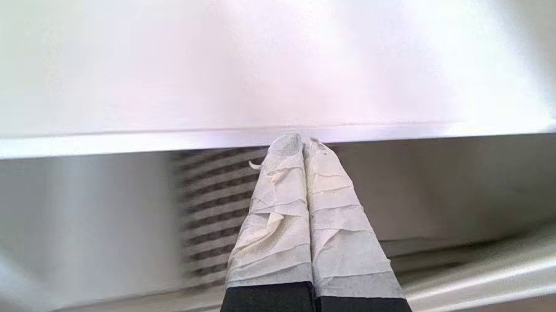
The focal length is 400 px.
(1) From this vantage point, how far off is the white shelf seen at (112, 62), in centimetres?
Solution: 17.5 centimeters or so.
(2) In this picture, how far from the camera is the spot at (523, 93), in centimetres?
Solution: It's 25.7 centimeters away.
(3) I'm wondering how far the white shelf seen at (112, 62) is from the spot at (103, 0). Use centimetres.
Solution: That's roughly 3.5 centimeters.
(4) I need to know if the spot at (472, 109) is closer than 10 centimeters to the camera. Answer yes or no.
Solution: no
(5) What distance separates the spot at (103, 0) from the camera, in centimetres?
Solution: 18.6 centimeters from the camera.
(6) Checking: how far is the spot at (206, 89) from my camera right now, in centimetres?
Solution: About 18.5 centimeters.
